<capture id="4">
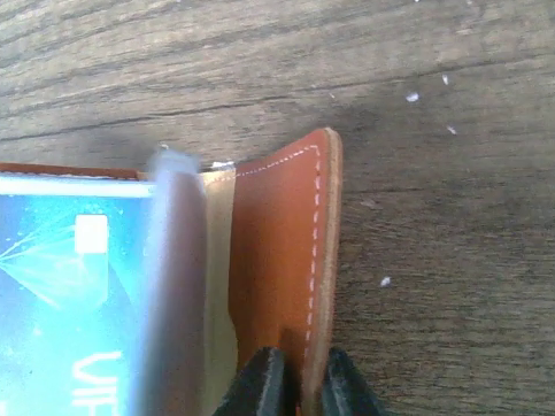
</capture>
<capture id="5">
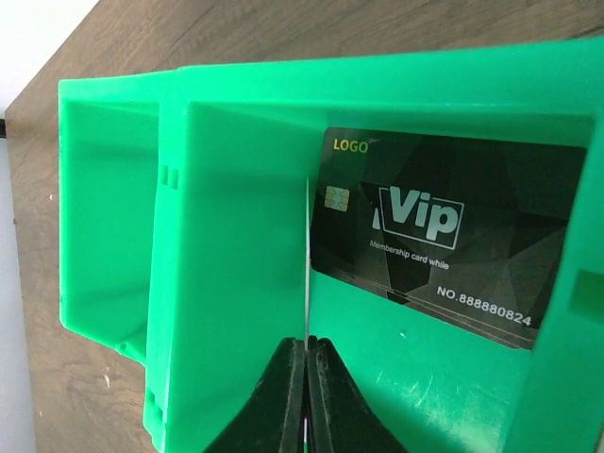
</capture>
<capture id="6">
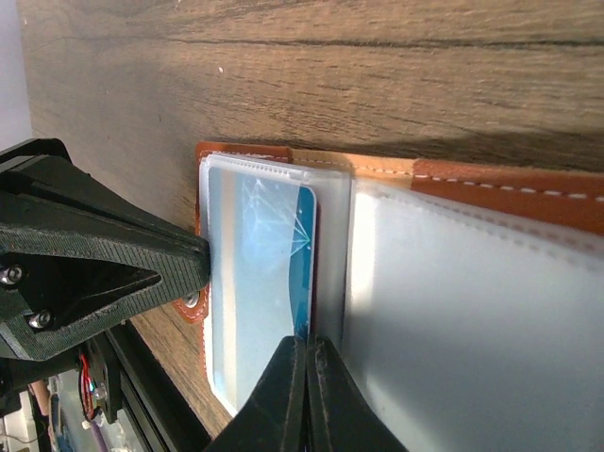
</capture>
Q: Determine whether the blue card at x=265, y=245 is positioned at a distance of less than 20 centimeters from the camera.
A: yes
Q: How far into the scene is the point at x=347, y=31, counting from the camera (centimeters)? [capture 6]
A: 9 centimeters
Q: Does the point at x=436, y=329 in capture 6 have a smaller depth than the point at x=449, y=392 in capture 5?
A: yes
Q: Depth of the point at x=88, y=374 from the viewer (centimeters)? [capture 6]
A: 34 centimeters
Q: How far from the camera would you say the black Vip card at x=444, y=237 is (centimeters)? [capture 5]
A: 12 centimeters
